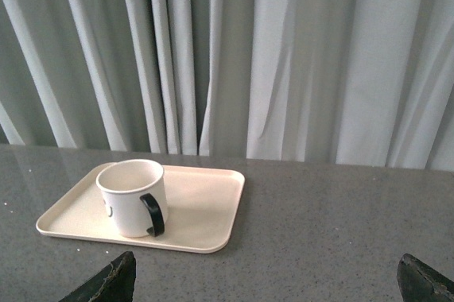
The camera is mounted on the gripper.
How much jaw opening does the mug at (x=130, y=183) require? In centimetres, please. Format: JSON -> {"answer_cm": 8.3}
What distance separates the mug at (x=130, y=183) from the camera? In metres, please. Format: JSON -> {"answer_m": 0.503}
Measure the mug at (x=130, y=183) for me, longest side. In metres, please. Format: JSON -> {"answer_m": 0.123}
